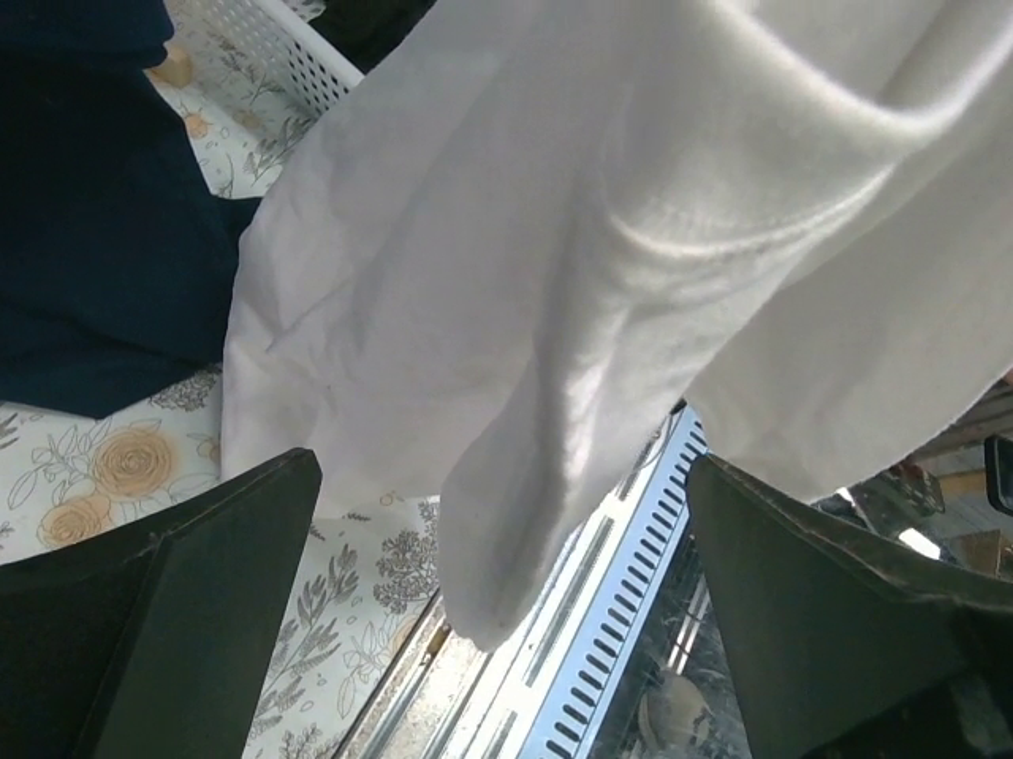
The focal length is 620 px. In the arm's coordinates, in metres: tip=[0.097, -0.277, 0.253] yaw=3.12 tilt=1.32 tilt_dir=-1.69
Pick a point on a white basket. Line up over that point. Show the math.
White basket: pixel (265, 30)
Going straight down, the gripper lands at: (345, 581)
Error right in the image ≈ -0.098 m
Error up in the image ≈ 0.320 m
Image right, in the arm's axes = (cos(yaw), sin(yaw)) = (cos(3.12), sin(3.12)) = (-1.000, 0.022)
Image up, in the arm's axes = (-sin(yaw), cos(yaw)) = (-0.022, -1.000)
Move = error right × image right + error up × image up = -0.098 × (-1.000, 0.022) + 0.320 × (-0.022, -1.000) = (0.091, -0.322) m
Target = tip + move = (0.097, -0.277) + (0.091, -0.322) = (0.188, -0.599) m
Length of the move = √(0.091² + (-0.322)²) = 0.335 m
Lined up already (within 0.02 m)? 0.335 ≥ 0.02, so no
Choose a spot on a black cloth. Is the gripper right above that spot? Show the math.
Black cloth: pixel (117, 237)
Going straight down, the gripper lands at: (345, 581)
Error right in the image ≈ -0.146 m
Error up in the image ≈ 0.162 m
Image right, in the arm's axes = (cos(yaw), sin(yaw)) = (cos(3.12), sin(3.12)) = (-1.000, 0.022)
Image up, in the arm's axes = (-sin(yaw), cos(yaw)) = (-0.022, -1.000)
Move = error right × image right + error up × image up = -0.146 × (-1.000, 0.022) + 0.162 × (-0.022, -1.000) = (0.142, -0.165) m
Target = tip + move = (0.097, -0.277) + (0.142, -0.165) = (0.239, -0.442) m
Length of the move = √(0.142² + (-0.165)²) = 0.218 m
Lined up (within 0.02 m)? 0.218 ≥ 0.02, so no
